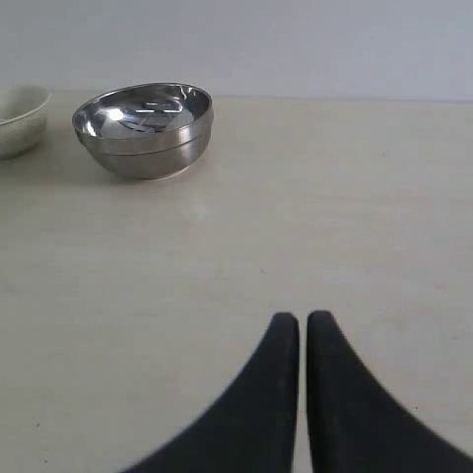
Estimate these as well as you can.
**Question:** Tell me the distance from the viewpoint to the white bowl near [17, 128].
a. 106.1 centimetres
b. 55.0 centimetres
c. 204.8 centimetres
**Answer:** b.

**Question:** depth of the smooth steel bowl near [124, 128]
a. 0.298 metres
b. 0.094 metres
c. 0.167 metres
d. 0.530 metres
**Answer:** d.

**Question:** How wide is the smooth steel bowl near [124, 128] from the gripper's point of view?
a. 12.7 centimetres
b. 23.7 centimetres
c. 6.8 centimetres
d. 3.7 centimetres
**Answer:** a.

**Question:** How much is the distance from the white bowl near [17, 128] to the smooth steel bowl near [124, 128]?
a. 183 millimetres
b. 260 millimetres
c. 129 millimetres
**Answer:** c.

